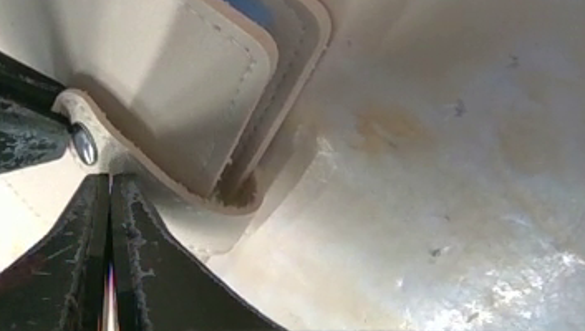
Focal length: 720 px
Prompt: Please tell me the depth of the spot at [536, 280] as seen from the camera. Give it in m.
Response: 0.126

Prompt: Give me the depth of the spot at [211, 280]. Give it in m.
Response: 0.093

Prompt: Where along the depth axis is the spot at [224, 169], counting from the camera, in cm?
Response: 13.4

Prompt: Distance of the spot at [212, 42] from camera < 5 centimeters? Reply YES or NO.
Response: NO

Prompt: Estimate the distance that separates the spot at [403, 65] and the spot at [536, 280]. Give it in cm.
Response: 4.0

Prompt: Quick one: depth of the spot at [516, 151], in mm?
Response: 114

